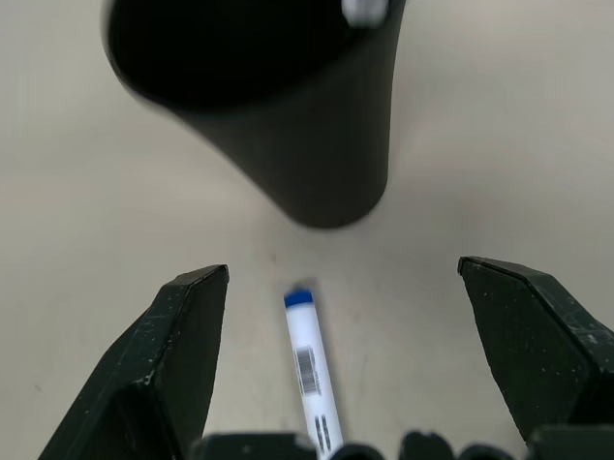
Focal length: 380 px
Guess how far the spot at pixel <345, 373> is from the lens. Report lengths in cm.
18.5 centimetres
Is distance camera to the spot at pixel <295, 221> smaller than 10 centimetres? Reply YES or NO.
NO
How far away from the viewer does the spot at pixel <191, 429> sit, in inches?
2.7 inches
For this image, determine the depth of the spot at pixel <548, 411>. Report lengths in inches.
2.7 inches
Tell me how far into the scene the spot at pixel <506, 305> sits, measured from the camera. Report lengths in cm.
8.2 centimetres
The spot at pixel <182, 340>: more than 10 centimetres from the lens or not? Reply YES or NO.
NO
